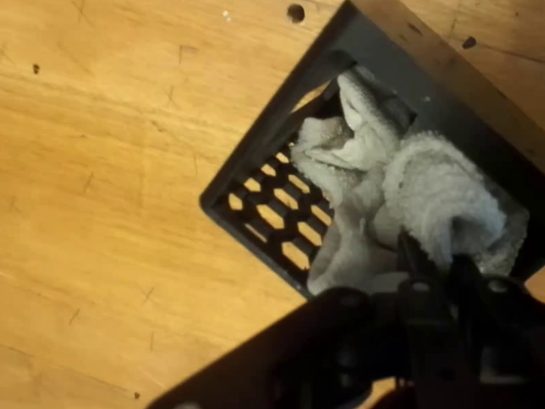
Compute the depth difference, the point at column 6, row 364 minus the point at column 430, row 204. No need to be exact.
294 mm.
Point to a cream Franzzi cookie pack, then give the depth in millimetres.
I don't see any cream Franzzi cookie pack in this image.
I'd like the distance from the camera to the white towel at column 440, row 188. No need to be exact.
147 mm.
